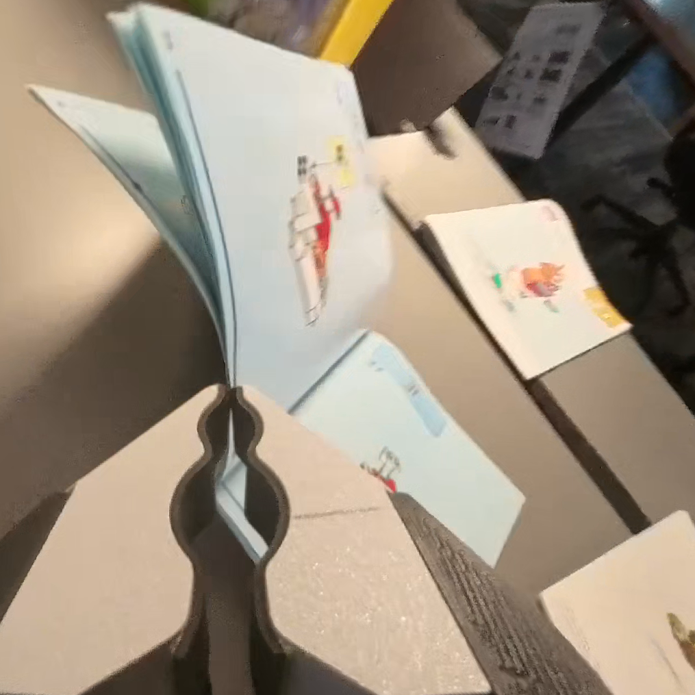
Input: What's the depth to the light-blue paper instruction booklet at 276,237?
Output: 16.6 centimeters.
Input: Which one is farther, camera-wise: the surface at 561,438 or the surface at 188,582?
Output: The surface at 561,438.
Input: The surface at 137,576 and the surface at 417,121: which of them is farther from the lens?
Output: The surface at 417,121.
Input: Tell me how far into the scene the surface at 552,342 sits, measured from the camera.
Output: 42.7 centimeters.
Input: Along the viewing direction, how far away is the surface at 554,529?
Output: 32.0 centimeters.
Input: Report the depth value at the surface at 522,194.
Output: 276.1 centimeters.
